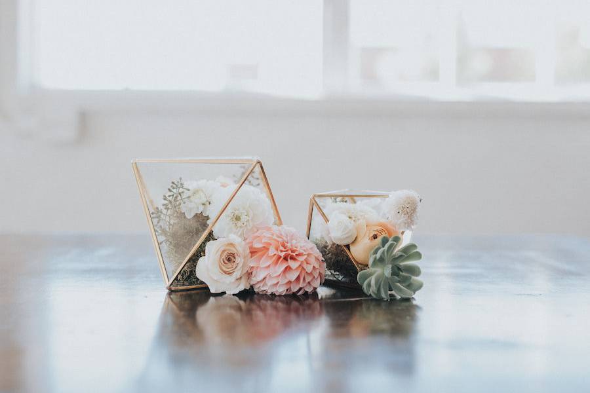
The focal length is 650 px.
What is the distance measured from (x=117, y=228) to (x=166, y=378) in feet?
7.72

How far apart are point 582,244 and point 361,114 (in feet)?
4.96

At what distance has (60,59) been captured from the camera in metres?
2.78

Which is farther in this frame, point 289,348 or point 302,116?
point 302,116

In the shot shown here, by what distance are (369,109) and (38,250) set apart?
179cm

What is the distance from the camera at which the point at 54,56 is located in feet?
9.09

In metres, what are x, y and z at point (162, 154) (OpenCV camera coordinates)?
(-0.56, -0.18, 2.72)

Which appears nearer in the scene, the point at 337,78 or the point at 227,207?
the point at 227,207

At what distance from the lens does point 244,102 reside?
8.84ft

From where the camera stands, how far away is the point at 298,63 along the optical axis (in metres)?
2.80

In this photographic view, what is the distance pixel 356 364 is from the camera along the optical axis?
1.68ft

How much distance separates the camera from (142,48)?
2779mm

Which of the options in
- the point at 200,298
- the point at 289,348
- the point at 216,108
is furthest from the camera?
the point at 216,108

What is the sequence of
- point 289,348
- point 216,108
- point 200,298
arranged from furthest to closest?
point 216,108, point 200,298, point 289,348

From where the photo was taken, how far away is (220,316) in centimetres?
67

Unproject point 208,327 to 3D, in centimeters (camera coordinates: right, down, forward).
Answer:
(-8, 13, 63)

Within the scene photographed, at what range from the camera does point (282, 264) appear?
2.54ft

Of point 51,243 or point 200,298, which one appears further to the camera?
point 51,243

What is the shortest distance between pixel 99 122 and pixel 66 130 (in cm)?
13

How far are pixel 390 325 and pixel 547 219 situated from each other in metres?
2.38

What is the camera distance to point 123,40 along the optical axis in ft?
9.12

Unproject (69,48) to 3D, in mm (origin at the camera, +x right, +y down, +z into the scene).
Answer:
(-962, -634, 2779)

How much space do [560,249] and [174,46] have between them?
1996mm
